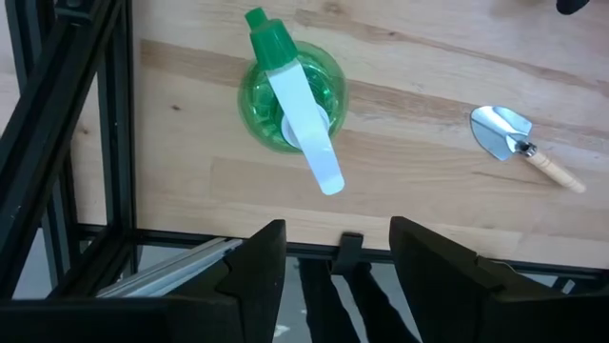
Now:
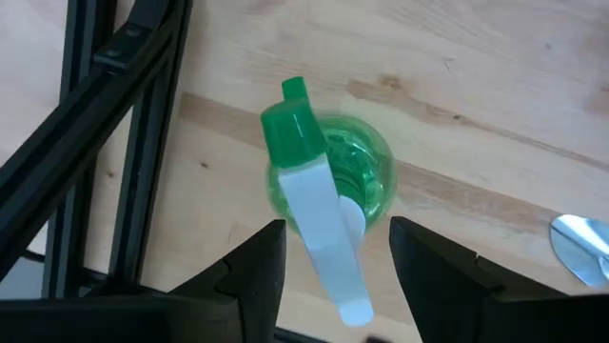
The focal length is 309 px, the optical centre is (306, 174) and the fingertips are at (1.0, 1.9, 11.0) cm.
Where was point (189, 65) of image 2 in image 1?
[140, 10]
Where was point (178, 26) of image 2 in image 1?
out of view
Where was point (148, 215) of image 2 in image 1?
[132, 164]
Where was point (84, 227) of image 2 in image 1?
[70, 187]
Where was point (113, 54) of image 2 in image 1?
[74, 5]
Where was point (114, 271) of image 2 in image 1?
[112, 220]
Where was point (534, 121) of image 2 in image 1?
[454, 30]
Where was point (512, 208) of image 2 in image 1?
[442, 107]
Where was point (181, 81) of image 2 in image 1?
[136, 28]
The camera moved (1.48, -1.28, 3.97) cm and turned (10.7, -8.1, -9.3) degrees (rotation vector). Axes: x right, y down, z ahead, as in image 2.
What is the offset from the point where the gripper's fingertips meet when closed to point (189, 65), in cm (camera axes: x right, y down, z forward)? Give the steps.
Same point in image 1: (140, 10)
Lens distortion: small
Corrected for the turn = (140, 10) rotated by (-10.7, 8.1, 9.3) degrees = (223, 67)
Disparity in x = 223 - 189 = 34 px
Pixels from centre = 223 - 306 = -83 px
Depth = (focal length * move right - pixels from centre * move ahead) / disparity = (309 * 1.48 - (-83) * 3.97) / 34 = (457.32 - (-329.51)) / 34 = 786.83 / 34 = 23.1 cm
Right of the camera = (x - centre x) * depth / focal length = (189 - 306) * 23.1 / 309 = -8.7 cm
Down from the camera = (y - centre y) * depth / focal length = (65 - 174) * 23.1 / 309 = -8.1 cm
From the fingertips = (right, down, depth) - fingertips = (-8.7, -8.1, 23.1) - (1.0, 1.9, 11.0) = (-9.7, -10.0, 12.1) cm
Between the fingers? no
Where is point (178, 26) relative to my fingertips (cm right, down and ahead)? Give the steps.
Same point in image 1: out of view, so can't triangulate
Depth ≈ 20.8 cm
Right of the camera ≈ -8.7 cm
Down from the camera ≈ -10.1 cm
From the fingertips = (right, down, depth) - fingertips = (-8.7, -10.1, 20.8) - (1.0, 1.9, 11.0) = (-9.7, -12.0, 9.8) cm
Between the fingers? no
